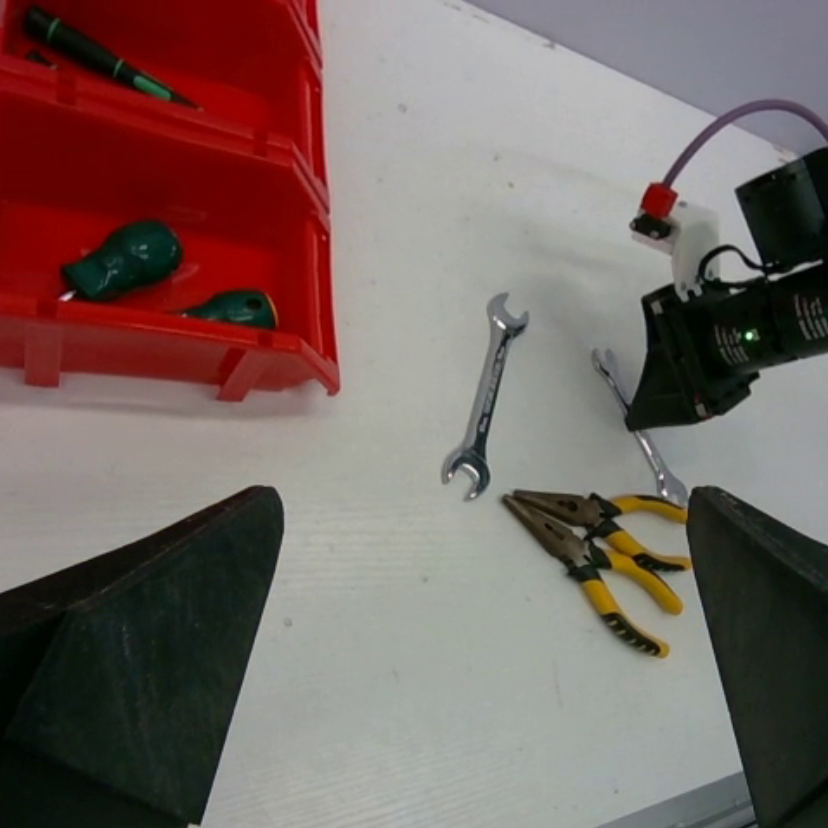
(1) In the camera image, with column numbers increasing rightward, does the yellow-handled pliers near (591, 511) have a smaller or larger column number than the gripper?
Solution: larger
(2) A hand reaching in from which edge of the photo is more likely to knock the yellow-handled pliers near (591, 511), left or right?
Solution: right
